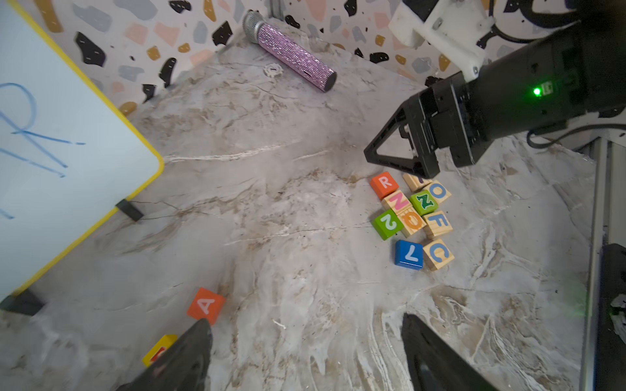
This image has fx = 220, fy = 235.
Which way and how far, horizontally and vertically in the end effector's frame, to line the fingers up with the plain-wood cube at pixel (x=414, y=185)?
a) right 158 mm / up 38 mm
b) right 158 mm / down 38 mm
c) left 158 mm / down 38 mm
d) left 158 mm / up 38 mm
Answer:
b
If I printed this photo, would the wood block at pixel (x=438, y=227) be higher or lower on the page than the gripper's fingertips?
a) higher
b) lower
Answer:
a
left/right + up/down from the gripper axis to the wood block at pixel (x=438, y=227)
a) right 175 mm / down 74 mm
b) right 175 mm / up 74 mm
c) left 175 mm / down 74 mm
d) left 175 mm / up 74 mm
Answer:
a
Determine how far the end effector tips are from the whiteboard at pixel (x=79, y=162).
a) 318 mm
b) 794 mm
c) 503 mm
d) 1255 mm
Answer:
a
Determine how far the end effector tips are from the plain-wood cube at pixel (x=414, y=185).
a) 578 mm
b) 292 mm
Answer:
b
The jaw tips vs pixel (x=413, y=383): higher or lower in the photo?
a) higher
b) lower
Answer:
a
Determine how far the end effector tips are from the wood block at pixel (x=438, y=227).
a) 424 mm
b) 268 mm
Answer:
b
